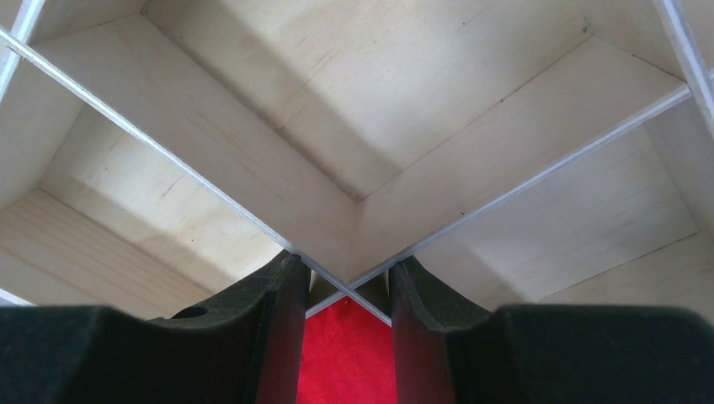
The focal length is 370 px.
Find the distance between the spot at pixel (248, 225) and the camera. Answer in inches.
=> 6.9
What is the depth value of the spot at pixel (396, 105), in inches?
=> 5.4
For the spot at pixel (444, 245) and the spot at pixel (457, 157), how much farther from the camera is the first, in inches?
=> 1.3
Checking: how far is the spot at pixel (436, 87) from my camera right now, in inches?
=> 5.2
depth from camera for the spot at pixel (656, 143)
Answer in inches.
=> 5.3
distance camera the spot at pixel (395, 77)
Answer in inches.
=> 5.2
